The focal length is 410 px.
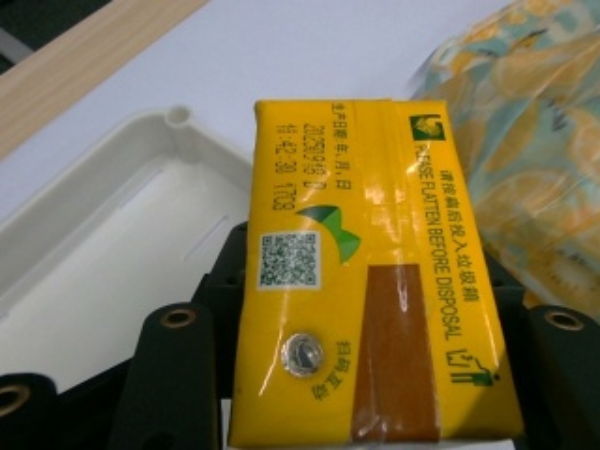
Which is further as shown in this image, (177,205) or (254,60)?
(254,60)

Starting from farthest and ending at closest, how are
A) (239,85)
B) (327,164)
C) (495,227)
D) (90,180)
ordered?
(239,85)
(90,180)
(495,227)
(327,164)

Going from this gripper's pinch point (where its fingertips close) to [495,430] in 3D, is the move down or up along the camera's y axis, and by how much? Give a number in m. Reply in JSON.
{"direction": "down", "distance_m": 0.025}

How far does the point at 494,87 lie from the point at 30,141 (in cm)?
29.5

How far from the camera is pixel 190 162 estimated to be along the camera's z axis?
263 millimetres

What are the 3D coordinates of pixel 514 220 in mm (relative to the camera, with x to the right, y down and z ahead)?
(92, -2, 172)

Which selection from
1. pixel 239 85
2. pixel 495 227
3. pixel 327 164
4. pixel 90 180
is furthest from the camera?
pixel 239 85

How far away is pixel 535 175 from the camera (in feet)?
0.560

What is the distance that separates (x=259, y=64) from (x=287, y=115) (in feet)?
0.786

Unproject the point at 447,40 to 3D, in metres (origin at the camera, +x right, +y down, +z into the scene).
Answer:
(0.113, -0.142, 0.307)

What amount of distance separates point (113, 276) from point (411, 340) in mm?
208

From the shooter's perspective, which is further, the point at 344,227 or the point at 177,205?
the point at 177,205

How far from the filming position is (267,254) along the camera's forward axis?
0.076 meters

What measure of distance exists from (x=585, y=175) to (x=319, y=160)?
132mm

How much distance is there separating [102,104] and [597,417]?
0.326 metres

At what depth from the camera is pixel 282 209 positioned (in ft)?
0.265

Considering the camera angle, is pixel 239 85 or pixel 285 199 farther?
pixel 239 85

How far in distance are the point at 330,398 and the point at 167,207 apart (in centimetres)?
21.0

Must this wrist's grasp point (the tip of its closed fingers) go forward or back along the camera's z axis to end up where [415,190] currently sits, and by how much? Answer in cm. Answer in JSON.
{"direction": "back", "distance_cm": 2.9}

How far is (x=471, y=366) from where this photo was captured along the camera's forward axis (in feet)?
0.217

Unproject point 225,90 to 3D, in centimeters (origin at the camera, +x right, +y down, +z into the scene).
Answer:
(-5.4, -9.8, 29.8)

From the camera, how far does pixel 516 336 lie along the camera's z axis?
7.5 cm

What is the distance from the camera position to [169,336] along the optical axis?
0.067 m

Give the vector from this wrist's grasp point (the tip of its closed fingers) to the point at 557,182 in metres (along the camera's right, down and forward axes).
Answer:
(0.093, -0.024, 0.051)

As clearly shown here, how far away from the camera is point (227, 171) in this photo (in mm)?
248

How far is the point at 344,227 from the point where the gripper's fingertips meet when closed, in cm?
3.4

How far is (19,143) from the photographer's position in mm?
309
